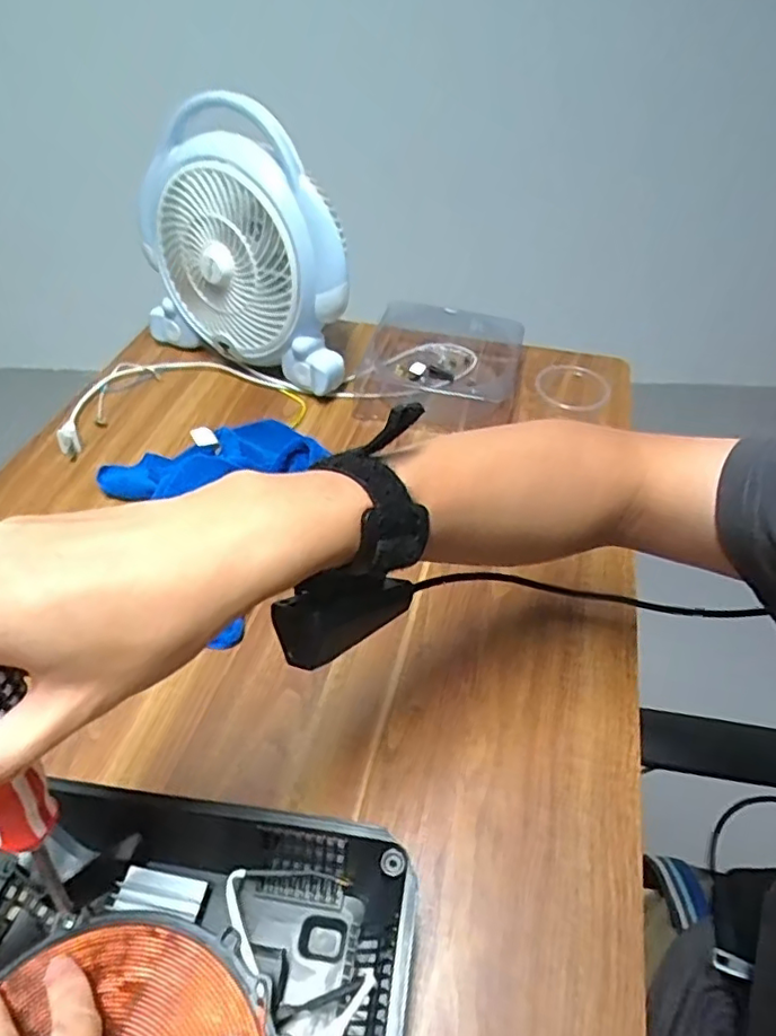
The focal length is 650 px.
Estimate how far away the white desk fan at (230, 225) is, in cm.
67.6
